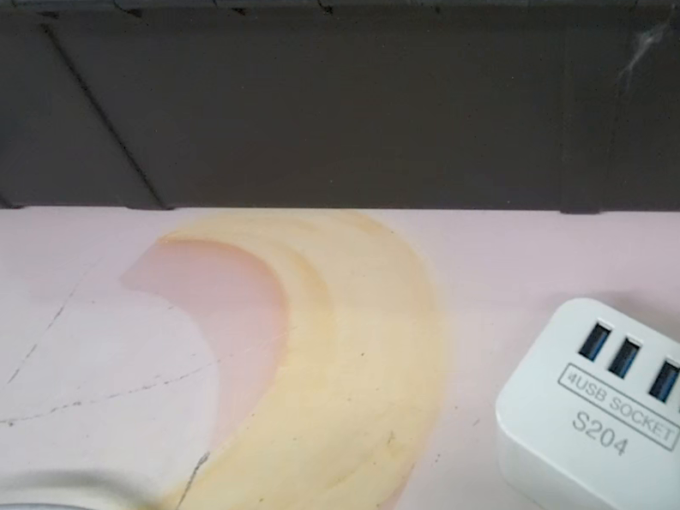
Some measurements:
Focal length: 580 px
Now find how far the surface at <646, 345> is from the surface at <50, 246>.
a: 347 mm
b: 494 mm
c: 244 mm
c
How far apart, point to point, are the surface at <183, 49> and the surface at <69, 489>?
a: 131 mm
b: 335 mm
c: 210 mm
a
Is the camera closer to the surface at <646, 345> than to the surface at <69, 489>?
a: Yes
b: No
a
